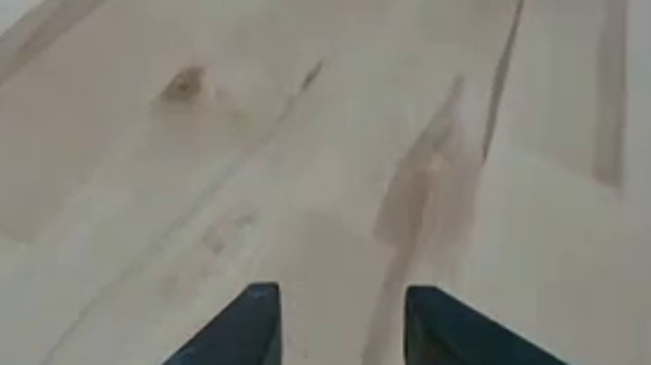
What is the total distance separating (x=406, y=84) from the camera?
0.24 meters

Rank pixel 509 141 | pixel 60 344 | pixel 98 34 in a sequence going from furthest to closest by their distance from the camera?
pixel 509 141 > pixel 98 34 > pixel 60 344

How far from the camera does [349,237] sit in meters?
0.19

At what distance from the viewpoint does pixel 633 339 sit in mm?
196

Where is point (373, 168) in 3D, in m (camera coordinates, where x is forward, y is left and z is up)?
(0.208, -0.012, 0.004)

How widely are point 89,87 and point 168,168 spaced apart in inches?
1.25

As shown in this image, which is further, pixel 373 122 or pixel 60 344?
pixel 373 122

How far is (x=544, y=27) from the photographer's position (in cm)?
29.7

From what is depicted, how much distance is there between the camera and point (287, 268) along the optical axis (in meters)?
0.17

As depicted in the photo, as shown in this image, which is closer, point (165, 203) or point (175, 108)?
point (165, 203)

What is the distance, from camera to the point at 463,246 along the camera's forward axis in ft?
0.65

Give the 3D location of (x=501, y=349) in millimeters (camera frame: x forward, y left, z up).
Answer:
(85, -19, -18)

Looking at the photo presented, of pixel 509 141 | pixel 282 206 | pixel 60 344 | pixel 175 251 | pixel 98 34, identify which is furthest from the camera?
pixel 509 141

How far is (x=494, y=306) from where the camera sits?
0.19m

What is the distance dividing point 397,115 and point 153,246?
0.299 ft

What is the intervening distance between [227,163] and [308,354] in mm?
55

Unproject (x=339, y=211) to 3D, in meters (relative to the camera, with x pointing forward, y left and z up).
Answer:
(0.192, -0.003, -0.007)

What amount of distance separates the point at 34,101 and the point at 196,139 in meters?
0.04

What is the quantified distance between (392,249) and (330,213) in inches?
0.68

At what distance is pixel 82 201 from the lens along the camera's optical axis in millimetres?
167

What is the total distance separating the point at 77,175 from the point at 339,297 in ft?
0.21

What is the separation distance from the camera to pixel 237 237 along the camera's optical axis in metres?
0.17

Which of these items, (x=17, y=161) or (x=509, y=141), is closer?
(x=17, y=161)
